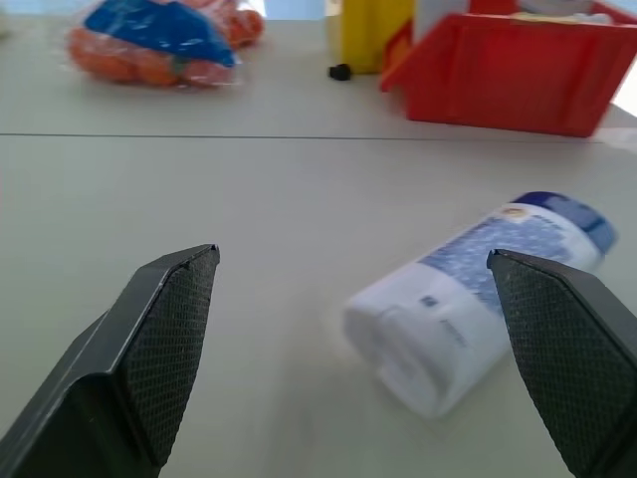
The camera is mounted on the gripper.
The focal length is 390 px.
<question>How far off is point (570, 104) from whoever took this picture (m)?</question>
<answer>About 0.294 m.</answer>
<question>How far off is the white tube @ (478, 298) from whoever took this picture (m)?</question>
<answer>About 0.130 m.</answer>
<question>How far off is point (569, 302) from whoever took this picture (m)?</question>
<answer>About 0.070 m.</answer>
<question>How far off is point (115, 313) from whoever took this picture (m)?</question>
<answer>About 0.065 m.</answer>
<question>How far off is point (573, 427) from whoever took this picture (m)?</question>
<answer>About 0.067 m.</answer>
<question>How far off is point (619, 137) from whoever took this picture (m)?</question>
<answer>About 0.300 m.</answer>
